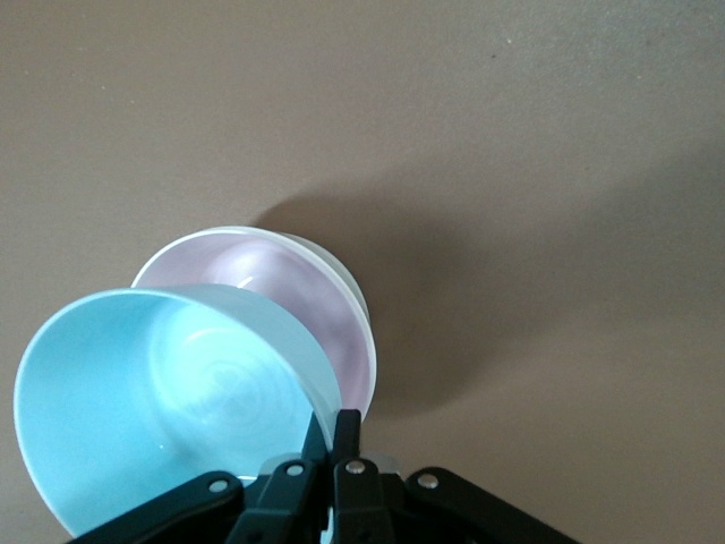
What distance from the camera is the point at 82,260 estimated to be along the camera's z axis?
24.5 cm

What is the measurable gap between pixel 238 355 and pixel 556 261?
0.484ft

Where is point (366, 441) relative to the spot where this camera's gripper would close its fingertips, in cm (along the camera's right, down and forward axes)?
(1.1, 3.2, 7.5)

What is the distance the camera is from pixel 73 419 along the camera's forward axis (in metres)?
0.166

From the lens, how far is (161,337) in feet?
0.621

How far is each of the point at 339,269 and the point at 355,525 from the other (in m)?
0.137

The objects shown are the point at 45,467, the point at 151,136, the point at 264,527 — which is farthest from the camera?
the point at 151,136

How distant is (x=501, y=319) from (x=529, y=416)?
2.09 inches

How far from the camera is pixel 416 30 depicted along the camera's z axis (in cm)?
18.8

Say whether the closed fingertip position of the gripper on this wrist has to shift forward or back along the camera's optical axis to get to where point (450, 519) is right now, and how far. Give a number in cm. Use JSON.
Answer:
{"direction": "back", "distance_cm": 6.7}

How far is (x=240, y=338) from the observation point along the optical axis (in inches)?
7.30

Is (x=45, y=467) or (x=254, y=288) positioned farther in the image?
(x=254, y=288)

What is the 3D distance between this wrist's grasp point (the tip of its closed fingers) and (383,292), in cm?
7.6

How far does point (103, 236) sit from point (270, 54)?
0.437 ft

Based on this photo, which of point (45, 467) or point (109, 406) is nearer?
point (45, 467)

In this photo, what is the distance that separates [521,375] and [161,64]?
9.10 inches

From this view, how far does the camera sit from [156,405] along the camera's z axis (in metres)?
0.194

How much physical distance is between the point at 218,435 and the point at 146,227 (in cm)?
11.5

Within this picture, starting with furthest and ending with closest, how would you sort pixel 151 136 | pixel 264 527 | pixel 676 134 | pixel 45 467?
pixel 151 136
pixel 676 134
pixel 45 467
pixel 264 527

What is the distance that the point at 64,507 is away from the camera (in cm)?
15.7

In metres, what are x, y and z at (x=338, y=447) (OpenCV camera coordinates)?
(-0.008, 0.052, 0.131)

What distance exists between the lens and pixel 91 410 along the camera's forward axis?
172 mm

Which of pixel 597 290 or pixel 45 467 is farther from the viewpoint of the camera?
pixel 597 290

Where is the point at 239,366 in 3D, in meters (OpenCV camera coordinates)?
(-0.054, 0.040, 0.189)

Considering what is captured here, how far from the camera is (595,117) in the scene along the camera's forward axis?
182mm

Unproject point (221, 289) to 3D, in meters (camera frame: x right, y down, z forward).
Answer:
(-0.053, 0.006, 0.160)

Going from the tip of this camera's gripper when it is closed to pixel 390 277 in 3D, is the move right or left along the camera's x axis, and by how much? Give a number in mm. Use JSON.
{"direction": "right", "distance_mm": 23}
